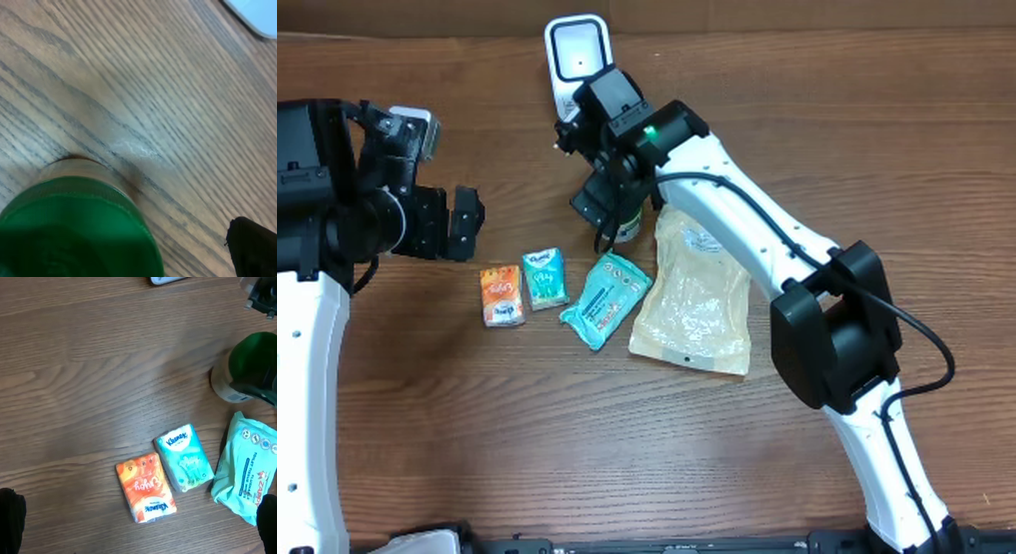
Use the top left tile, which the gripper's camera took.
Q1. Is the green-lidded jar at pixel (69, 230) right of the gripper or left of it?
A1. My answer: left.

